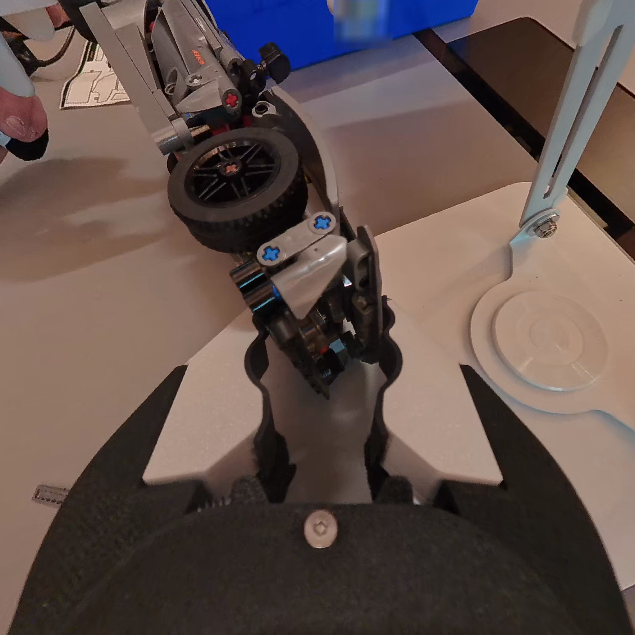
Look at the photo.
Determine the additional camera distance of the spot at (127, 128) over the spot at (195, 136). (Unit: mm) Answer in a sentence.
Answer: Relative to the spot at (195, 136), the spot at (127, 128) is further back by 164 mm.
What's the distance from my viewpoint to the spot at (446, 9), in mm? Answer in a sentence.
Answer: The spot at (446, 9) has a depth from the camera of 303 mm.
Let me know how far beyond the spot at (217, 457) the blue bin at (315, 17) sits along the viewing direction. (Unit: mm) Answer in a sentence.
Answer: Taking the spot at (217, 457) as the reference, the blue bin at (315, 17) is farther away by 211 mm.
I'd like to know how much farther the spot at (434, 240) is than the spot at (553, 408) from where the camera is. (Unit: mm) Answer in a sentence.
Answer: The depth of the spot at (434, 240) exceeds that of the spot at (553, 408) by 56 mm.
Tell me if the spot at (349, 420) is beyond 80 mm from the camera.
Answer: yes
